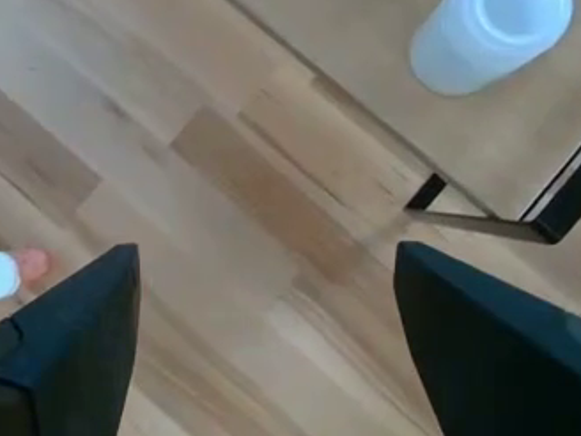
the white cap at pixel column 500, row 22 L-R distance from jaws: right by 69 millimetres
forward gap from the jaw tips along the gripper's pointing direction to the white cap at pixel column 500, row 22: 72 millimetres
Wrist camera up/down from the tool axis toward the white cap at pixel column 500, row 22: up
